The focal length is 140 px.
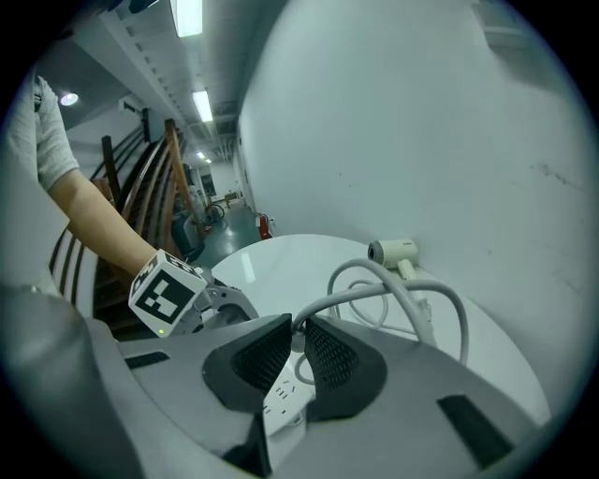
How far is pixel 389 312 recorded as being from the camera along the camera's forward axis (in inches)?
9.28

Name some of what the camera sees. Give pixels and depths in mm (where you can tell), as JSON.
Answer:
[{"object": "hair dryer", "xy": [394, 250], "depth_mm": 304}, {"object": "cord", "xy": [394, 290]}]

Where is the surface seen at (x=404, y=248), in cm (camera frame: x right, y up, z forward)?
(26.3, -1.5, 30.1)

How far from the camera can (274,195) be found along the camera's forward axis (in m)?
1.388

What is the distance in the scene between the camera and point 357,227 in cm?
50.5

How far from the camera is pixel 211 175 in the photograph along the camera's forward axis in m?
3.290

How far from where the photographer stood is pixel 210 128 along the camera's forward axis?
233.0cm

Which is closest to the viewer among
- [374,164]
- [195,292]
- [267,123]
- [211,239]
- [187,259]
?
[195,292]

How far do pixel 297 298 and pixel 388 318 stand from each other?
195 millimetres

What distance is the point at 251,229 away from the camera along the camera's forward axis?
102.62 inches

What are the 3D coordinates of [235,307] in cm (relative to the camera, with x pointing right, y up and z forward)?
(-10.4, -10.7, 20.9)

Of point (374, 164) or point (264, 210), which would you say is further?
point (264, 210)

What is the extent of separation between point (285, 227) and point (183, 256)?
1629 mm

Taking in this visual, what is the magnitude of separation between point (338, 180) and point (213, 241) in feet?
8.285

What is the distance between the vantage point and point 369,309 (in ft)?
0.829

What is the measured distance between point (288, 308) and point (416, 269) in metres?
0.344

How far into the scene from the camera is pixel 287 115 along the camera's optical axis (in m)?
0.688

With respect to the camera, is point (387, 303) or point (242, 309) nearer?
point (242, 309)
